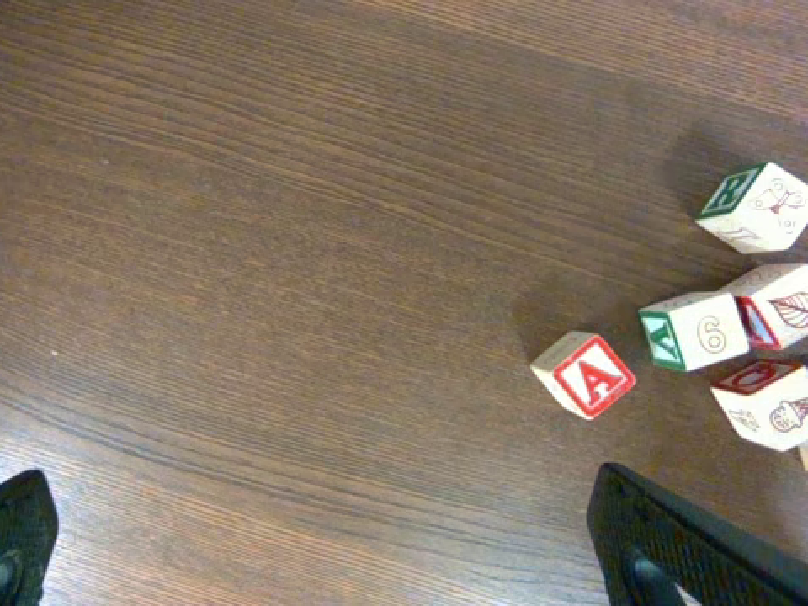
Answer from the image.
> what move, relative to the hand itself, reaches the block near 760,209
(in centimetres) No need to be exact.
Head 20 cm right, 0 cm up and 17 cm forward.
